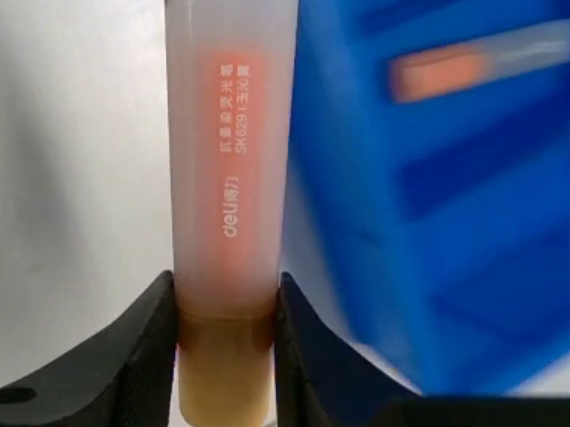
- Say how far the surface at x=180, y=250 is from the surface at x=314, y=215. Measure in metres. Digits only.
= 0.185
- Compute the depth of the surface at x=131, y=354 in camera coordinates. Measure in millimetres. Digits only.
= 91
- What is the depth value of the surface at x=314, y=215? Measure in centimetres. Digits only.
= 30.8
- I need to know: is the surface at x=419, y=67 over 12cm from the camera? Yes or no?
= Yes.
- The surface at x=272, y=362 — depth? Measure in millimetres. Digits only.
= 144
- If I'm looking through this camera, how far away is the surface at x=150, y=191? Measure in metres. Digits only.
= 0.275
